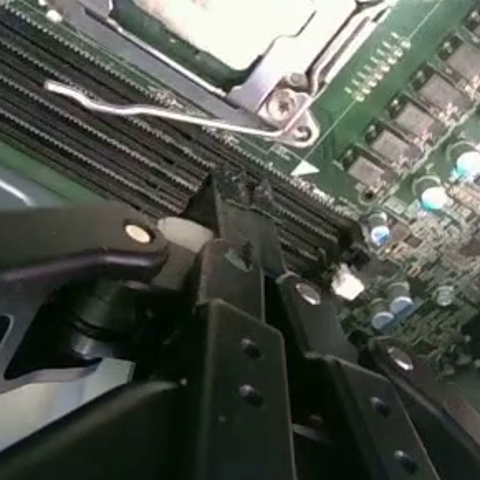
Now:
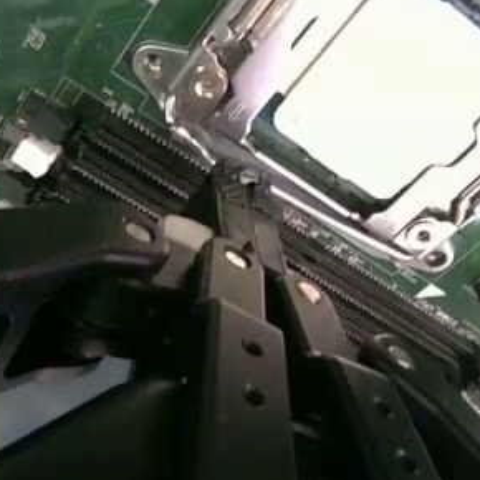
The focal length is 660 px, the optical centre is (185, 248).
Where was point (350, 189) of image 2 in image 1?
[211, 64]
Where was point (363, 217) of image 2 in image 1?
[226, 91]
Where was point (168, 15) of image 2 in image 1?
out of view
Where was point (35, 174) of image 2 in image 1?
out of view
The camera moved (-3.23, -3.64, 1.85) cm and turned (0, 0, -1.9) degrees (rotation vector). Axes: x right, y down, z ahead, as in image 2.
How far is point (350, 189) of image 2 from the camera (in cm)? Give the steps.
Same point in image 1: (211, 64)
Lens distortion: small
Corrected for the turn = (211, 64) rotated by (0, 0, 1.9) degrees = (217, 65)
Shift in x = 217 - 350 = -133 px
Pixels from centre = 217 - 185 = 32 px
Depth = (focal length * move right - pixels from centre * move ahead) / shift = (660 * (-3.23) - 32 * 1.85) / (-133) = (-2131.8 - 59.2) / (-133) = -2191 / (-133) = 16.5 cm
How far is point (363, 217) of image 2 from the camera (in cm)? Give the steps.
Same point in image 1: (226, 91)
Lens distortion: small
Corrected for the turn = (226, 91) rotated by (0, 0, 1.9) degrees = (231, 92)
Shift in x = 231 - 363 = -132 px
Pixels from centre = 231 - 185 = 46 px
Depth = (focal length * move right - pixels from centre * move ahead) / shift = (660 * (-3.23) - 46 * 1.85) / (-132) = (-2131.8 - 85.1) / (-132) = -2216.9 / (-132) = 16.8 cm
